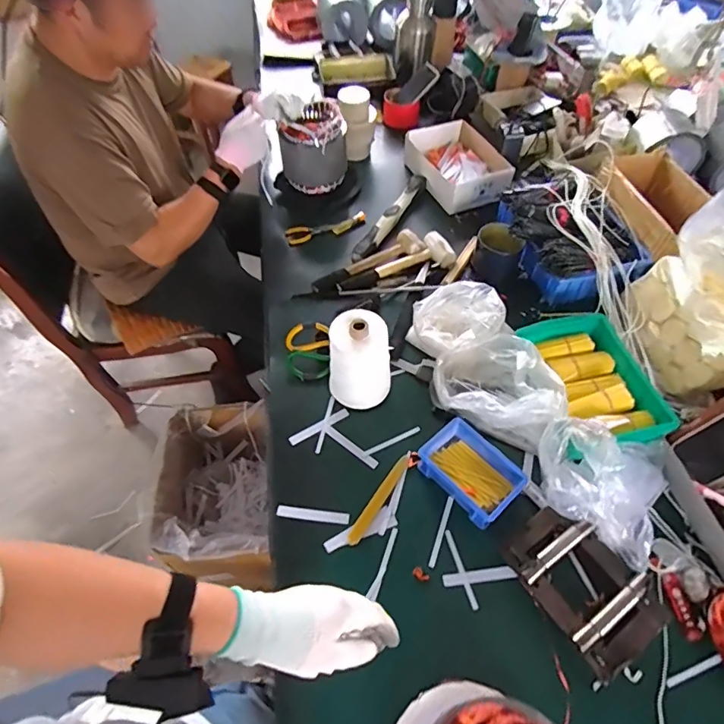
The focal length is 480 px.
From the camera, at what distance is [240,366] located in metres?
1.529

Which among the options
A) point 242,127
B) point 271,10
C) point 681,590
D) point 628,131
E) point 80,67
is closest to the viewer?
point 681,590

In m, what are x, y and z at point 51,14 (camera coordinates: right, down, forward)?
(-0.531, -0.595, 0.819)

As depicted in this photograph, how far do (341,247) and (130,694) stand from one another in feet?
3.000

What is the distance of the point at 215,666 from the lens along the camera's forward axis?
4.068 feet

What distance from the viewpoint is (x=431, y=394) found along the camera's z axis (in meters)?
0.848

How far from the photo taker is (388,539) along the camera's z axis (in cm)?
71.3

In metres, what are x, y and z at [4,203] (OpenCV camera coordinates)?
(-0.786, -0.349, 1.049)

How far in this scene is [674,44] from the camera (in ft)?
5.169

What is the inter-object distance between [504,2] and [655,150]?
2.431 ft

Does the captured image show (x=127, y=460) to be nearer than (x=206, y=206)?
No

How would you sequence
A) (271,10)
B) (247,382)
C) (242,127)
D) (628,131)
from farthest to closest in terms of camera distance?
(271,10)
(247,382)
(628,131)
(242,127)

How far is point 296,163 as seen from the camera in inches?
43.70

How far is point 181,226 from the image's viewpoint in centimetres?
100.9

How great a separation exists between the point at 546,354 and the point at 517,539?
0.340 m

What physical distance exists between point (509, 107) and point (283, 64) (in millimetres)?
710

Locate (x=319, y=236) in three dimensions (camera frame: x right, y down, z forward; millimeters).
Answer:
(-97, -290, 1104)

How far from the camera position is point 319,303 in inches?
39.13

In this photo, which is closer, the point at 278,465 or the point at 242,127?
the point at 278,465

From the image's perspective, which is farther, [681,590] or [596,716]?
[681,590]

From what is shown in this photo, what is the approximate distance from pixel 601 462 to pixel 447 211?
2.367ft

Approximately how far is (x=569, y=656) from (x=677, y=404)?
1.483 feet

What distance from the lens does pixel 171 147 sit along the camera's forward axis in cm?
120.0
